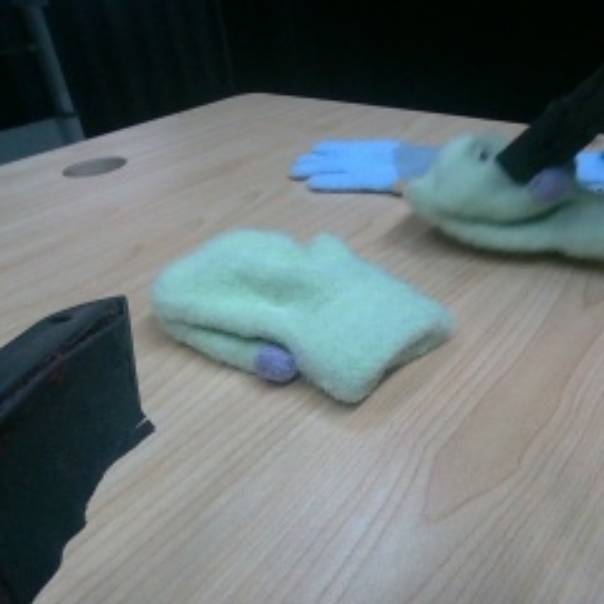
Determine whether the fabric at 265,295 is narrower than 0.3m. (Y/N) Y
The fabric at 265,295 — depth? 0.221m
